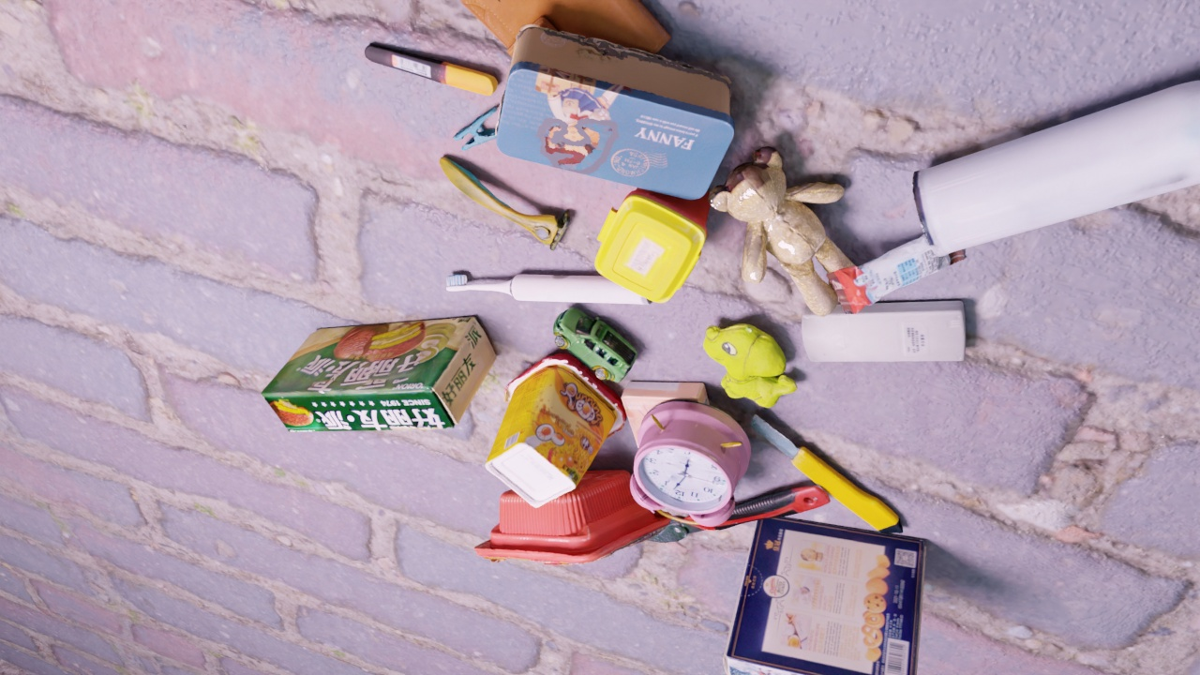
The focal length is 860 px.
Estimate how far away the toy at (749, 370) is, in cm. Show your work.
Edges: (731, 325), (770, 407)
Physical size ≈ 8.6 cm
Size in pixels = √((770 − 731)² + (407 − 325)²) = 91 px
Depth = focal length × physical size ÷ size in pixels = 860 × 8.6 ÷ 91 = 81.3 cm
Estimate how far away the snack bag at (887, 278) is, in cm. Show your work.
Edges: (841, 306), (962, 250)
Physical size ≈ 10.7 cm
Size in pixels = √((962 − 841)² + (306 − 250)²) = 133 px
Depth = focal length × physical size ÷ size in pixels = 860 × 10.7 ÷ 133 = 69.2 cm
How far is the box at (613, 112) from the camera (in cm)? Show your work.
Edges: (505, 82), (733, 138)
Physical size ≈ 17.7 cm
Size in pixels = √((733 − 505)² + (138 − 82)²) = 235 px
Depth = focal length × physical size ÷ size in pixels = 860 × 17.7 ÷ 235 = 64.8 cm
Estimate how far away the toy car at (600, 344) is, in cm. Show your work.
Edges: (558, 315), (630, 370)
Physical size ≈ 9.0 cm
Size in pixels = √((630 − 558)² + (370 − 315)²) = 91 px
Depth = focal length × physical size ÷ size in pixels = 860 × 9.0 ÷ 91 = 85.1 cm
